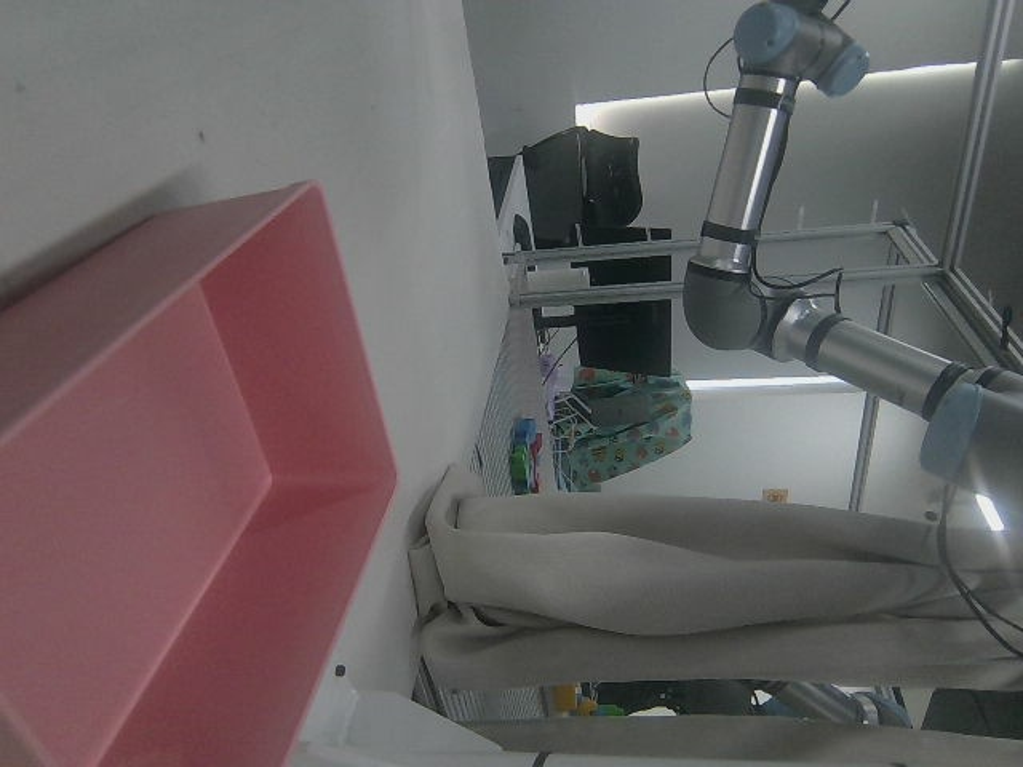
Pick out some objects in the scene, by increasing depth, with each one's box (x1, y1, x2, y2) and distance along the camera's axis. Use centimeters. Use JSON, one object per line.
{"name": "pink plastic box", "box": [0, 184, 395, 767], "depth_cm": 48.0}
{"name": "beige cloth", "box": [411, 467, 1023, 689], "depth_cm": 84.9}

